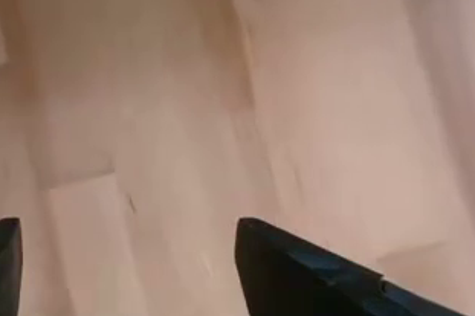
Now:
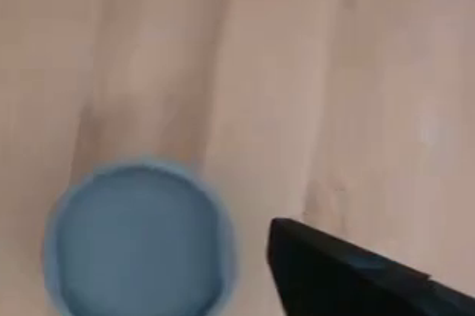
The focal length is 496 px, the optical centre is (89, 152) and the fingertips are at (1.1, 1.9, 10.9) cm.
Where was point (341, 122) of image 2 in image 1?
[157, 284]
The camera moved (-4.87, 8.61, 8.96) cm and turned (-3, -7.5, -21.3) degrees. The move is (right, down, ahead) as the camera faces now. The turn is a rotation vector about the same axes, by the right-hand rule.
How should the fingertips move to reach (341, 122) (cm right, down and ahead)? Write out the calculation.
Match in image 1: (157, 284)
Lens distortion: small
With the camera's turn undone = (157, 284) rotated by (3, 7.5, 21.3) degrees = (173, 287)
Parallax in x = 173 - 341 = -168 px
Pixels from centre = 173 - 89 = 84 px
Depth = (focal length * move right - pixels from centre * move ahead) / parallax = (496 * (-4.87) - 84 * 8.96) / (-168) = (-2415.52 - 752.64) / (-168) = -3168.16 / (-168) = 18.9 cm
Right of the camera = (x - centre x) * depth / focal length = (341 - 89) * 18.9 / 496 = 9.6 cm
Down from the camera = (y - centre y) * depth / focal length = (122 - 152) * 18.9 / 496 = -1.1 cm
Offset = (right, down, depth) - fingertips = (9.6, -1.1, 18.9) - (1.1, 1.9, 10.9) = (8.5, -3.0, 8.0) cm
Between the fingers? no
